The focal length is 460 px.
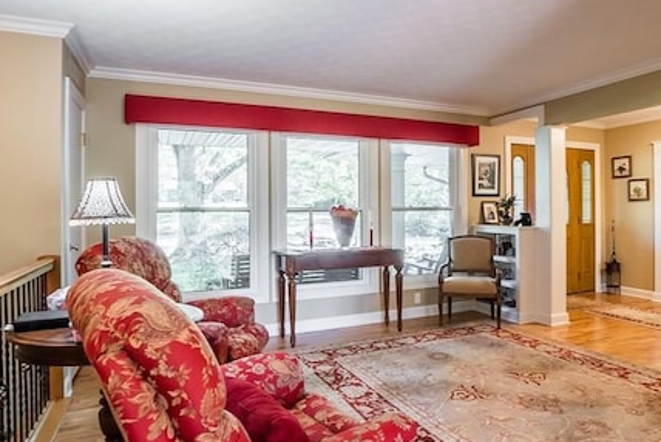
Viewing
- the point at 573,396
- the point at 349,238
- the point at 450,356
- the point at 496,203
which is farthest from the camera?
the point at 496,203

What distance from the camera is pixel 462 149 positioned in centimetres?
534

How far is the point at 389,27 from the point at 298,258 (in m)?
2.15

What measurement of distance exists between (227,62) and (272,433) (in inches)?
125

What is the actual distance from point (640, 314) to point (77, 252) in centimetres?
561

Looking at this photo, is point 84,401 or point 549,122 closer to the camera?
point 84,401

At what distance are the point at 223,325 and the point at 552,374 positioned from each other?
2.32 meters

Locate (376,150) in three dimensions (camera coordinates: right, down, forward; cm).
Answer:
(51, -76, 495)

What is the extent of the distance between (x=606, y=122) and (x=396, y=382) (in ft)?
16.3

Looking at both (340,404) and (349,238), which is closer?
(340,404)

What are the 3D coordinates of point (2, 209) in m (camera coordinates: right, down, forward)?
(-2.03, -0.08, 3.13)

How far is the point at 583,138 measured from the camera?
6137 mm

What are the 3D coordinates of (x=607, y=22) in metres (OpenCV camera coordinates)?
(1.77, -1.27, 2.75)

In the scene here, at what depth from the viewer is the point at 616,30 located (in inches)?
113

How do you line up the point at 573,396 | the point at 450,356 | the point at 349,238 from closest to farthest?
the point at 573,396 → the point at 450,356 → the point at 349,238

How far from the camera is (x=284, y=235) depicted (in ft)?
15.3

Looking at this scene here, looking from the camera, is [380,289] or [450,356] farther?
[380,289]

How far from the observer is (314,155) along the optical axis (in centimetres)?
478

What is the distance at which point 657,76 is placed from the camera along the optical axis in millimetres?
3528

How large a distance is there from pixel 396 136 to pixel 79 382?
3.52 metres

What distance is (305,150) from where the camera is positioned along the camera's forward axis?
4740 millimetres

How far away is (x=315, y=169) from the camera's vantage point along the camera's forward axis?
4783 mm

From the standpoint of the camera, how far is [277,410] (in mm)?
1444
